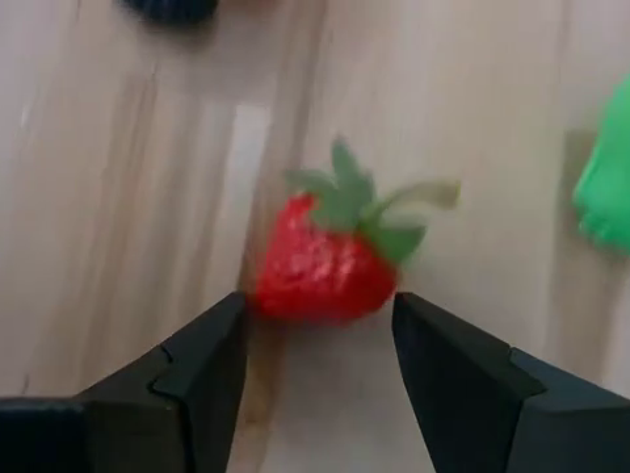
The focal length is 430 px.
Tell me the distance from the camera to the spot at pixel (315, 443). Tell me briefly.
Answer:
I'd say 0.107 m.
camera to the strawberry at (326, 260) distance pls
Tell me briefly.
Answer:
Somewhere near 0.097 m.
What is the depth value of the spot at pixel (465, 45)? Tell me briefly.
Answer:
Roughly 0.126 m from the viewpoint.
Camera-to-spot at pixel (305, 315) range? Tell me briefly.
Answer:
About 0.100 m.
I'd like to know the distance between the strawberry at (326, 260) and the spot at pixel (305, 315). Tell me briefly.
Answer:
Looks like 0.014 m.
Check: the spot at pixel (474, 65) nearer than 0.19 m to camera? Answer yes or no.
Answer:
yes
